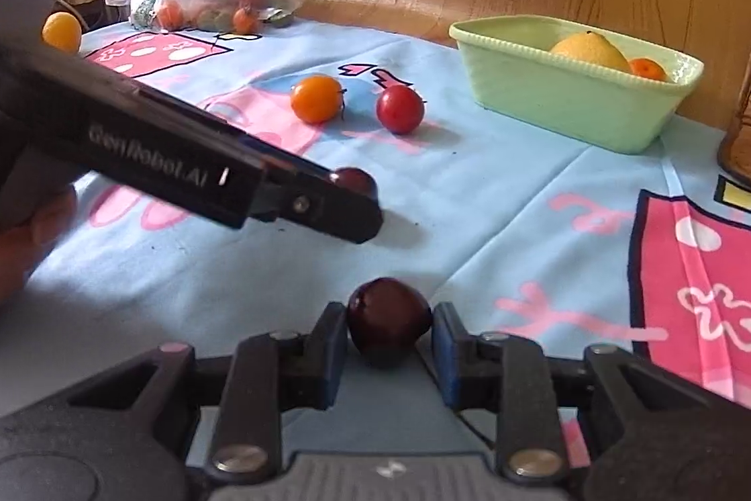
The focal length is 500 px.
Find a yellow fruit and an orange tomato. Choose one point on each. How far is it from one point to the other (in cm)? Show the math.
Yellow fruit: at (62, 30), depth ≈ 47.7 cm
Orange tomato: at (319, 94), depth ≈ 30.7 cm
Gap across the image ≈ 36.6 cm
Depth gap = 47.7 − 30.7 = 17.0 cm
Distance = √(gap across the image² + depth gap²) = √(36.6² + 17.0²) = 40.4 cm
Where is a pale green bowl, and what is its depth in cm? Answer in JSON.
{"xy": [602, 106], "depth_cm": 28.1}
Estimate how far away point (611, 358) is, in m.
0.08
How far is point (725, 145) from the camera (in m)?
0.31
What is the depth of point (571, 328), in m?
0.17
